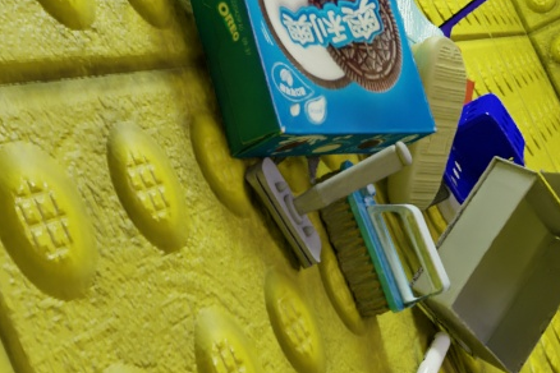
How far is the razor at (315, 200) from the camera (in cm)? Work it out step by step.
Edges: (277, 227), (407, 145)
Actual size parallel to the image plane ≈ 11.6 cm
Apparent size = √((407 − 277)² + (227 − 145)²) = 154 px
Focal length ≈ 1170 px
Distance from the camera = focal length × actual size / apparent size = 1170 × 11.6 / 154 = 88.1 cm
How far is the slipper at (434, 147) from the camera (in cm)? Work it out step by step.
Edges: (446, 37), (412, 205)
Actual size parallel to the image plane ≈ 17.9 cm
Apparent size = √((446 − 412)² + (205 − 37)²) = 171 px
Distance from the camera = focal length × actual size / apparent size = 1170 × 17.9 / 171 = 122.5 cm
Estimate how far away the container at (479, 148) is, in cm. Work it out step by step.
Edges: (443, 181), (522, 133)
Actual size parallel to the image plane ≈ 10.2 cm
Apparent size = √((522 − 443)² + (181 − 133)²) = 92 px
Distance from the camera = focal length × actual size / apparent size = 1170 × 10.2 / 92 = 129.7 cm
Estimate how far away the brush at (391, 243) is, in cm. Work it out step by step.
Edges: (360, 188), (410, 307)
Actual size parallel to the image plane ≈ 11.0 cm
Apparent size = √((410 − 360)² + (307 − 188)²) = 129 px
Distance from the camera = focal length × actual size / apparent size = 1170 × 11.0 / 129 = 99.8 cm
